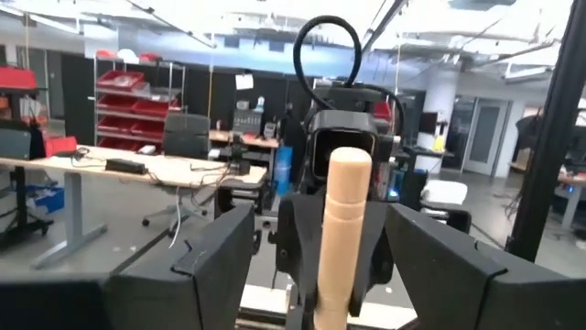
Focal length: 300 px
How far am I from the rake handle, measured at the fingertips?
Around 1.7cm to the rake handle.
